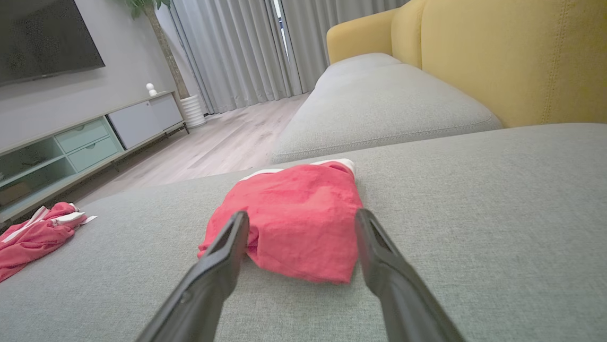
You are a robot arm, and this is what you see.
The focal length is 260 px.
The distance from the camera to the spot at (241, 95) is 13 ft.
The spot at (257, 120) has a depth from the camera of 9 ft.
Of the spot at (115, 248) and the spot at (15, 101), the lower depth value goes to the spot at (115, 248).
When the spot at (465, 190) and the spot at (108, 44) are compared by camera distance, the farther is the spot at (108, 44).
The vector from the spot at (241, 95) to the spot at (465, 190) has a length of 13 ft.
